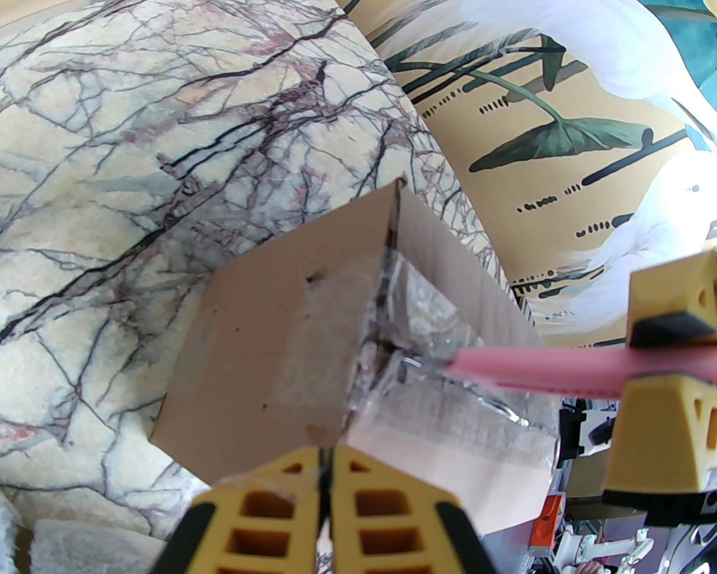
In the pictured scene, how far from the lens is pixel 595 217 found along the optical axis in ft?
1.71

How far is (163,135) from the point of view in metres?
0.25

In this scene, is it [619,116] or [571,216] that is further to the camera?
[571,216]

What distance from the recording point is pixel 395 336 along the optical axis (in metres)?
0.11

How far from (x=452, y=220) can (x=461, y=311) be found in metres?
0.42

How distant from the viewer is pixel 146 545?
0.473 feet

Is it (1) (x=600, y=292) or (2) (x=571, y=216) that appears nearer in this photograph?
(2) (x=571, y=216)

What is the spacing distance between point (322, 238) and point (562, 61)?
545 millimetres

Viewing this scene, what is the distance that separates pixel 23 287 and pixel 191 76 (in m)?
0.22

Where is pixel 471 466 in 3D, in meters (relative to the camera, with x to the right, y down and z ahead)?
(0.058, 0.075, 0.124)

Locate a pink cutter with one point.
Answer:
(532, 367)

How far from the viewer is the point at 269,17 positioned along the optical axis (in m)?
0.36

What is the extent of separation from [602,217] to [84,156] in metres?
0.72

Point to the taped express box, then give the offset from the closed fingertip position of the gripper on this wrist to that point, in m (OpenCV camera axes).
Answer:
(263, 358), offset (-0.018, -0.014, 0.048)

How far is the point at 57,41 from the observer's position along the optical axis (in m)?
0.19

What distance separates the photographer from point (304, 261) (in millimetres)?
154

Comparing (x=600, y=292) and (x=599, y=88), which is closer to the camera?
(x=599, y=88)

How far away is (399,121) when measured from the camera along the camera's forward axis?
1.614 ft

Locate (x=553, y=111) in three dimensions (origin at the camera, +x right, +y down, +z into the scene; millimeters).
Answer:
(366, -262, 465)
